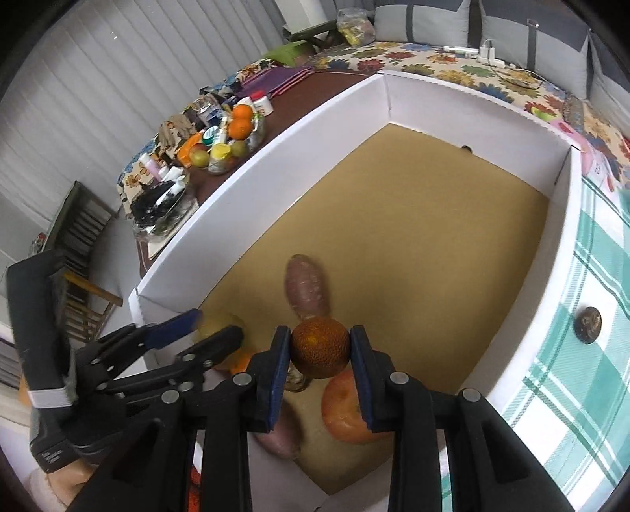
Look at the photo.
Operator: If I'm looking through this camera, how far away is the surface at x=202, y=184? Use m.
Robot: 0.606 meters
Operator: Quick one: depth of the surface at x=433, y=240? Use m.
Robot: 0.243 meters
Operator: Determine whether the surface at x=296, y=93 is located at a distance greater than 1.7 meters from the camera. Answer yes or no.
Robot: no
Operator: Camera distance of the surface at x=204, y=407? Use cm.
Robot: 6.3 centimeters
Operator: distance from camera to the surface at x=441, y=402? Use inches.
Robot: 2.5 inches
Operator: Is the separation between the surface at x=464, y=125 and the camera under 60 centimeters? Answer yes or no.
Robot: yes
